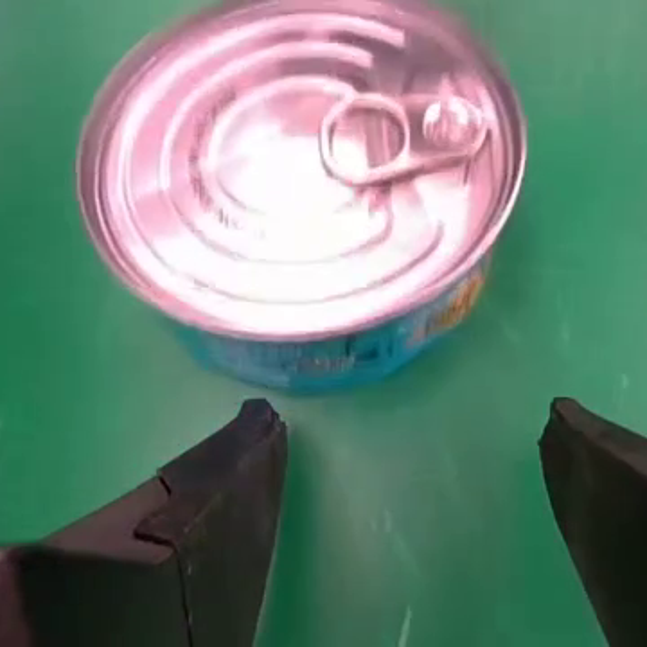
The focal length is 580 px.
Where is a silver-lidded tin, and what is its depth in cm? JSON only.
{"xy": [302, 159], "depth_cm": 11.5}
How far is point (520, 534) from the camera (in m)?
0.116
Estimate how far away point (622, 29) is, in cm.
17.0
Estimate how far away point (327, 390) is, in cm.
13.0
